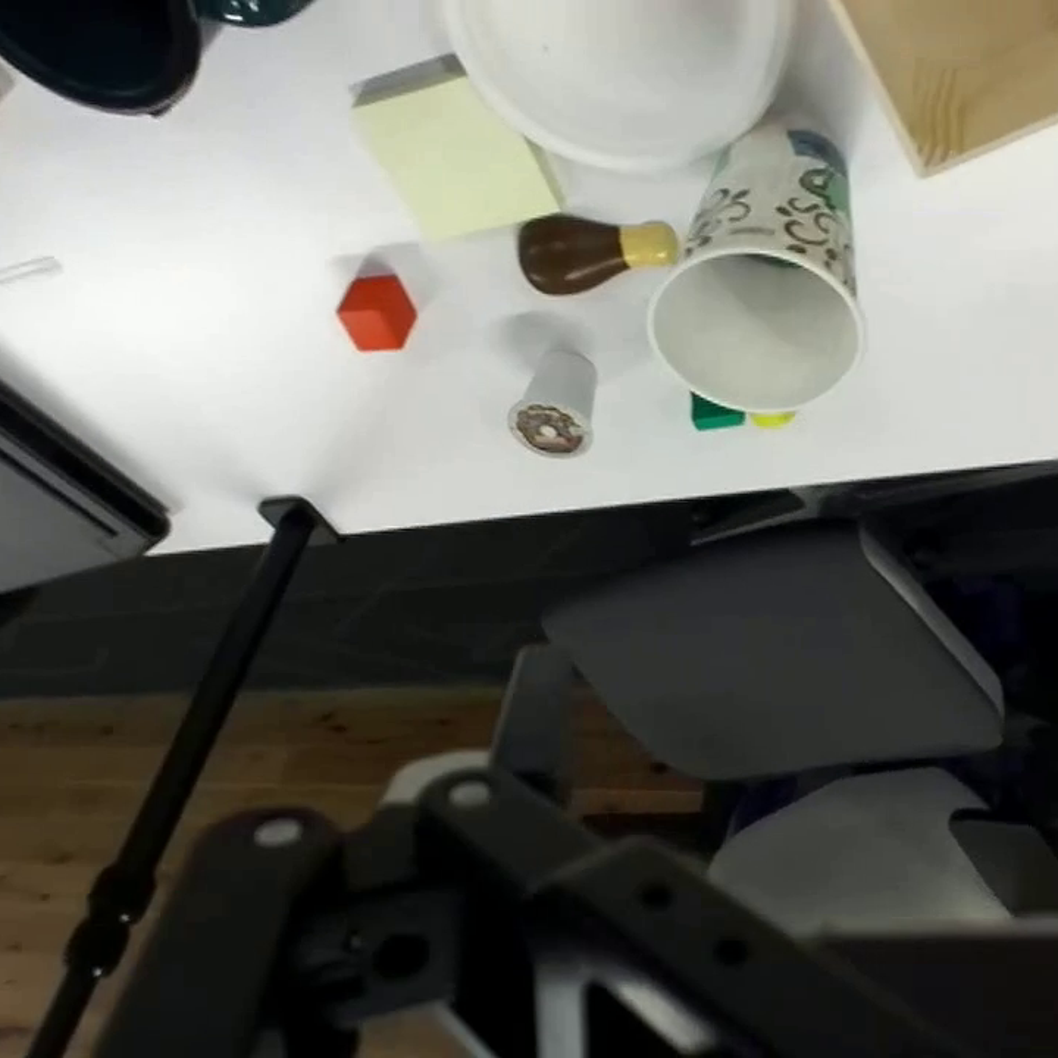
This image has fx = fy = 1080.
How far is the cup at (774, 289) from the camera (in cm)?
47.3
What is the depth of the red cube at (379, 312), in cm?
59.7
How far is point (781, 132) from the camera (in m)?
0.46
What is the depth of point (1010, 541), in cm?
171.6
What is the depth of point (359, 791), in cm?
230.0
